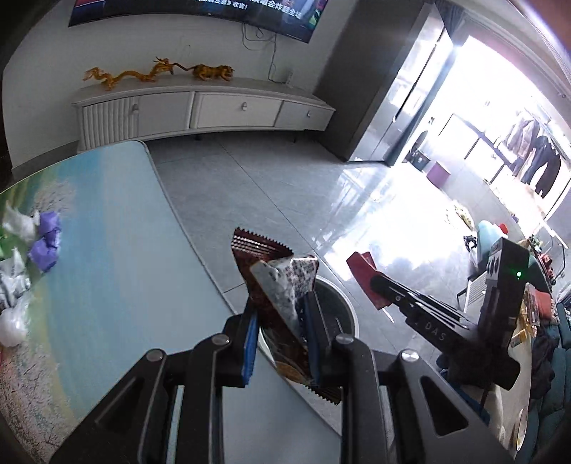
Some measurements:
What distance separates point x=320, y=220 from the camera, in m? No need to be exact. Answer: 1.13 meters
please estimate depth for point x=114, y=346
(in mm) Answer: 134 millimeters
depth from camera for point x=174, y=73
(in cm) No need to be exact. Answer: 85 centimeters
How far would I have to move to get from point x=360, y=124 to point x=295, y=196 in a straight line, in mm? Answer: 952 millimeters
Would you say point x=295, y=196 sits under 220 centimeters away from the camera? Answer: yes
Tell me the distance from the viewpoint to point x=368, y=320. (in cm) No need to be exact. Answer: 83 centimeters
